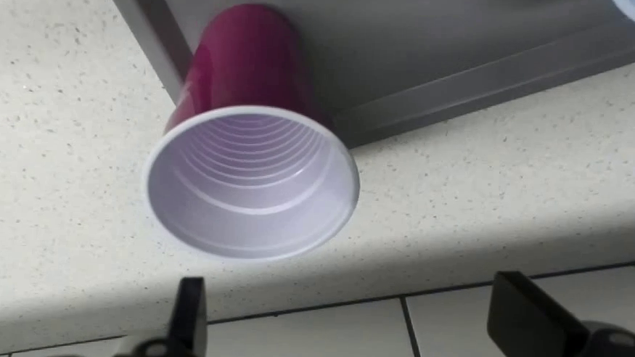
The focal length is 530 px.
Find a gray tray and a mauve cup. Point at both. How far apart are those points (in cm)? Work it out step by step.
Gray tray: at (429, 50), depth ~ 31.1 cm
Mauve cup: at (252, 181), depth ~ 27.7 cm
Offset across the image ~ 13.1 cm
Depth offset = 31.1 - 27.7 = 3.4 cm
Total distance = sqrt(offset across the image**2 + depth offset**2) = sqrt(13.1**2 + 3.4**2) = 13.5 cm
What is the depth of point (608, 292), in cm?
46.0
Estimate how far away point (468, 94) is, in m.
0.320
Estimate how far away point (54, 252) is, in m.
0.442
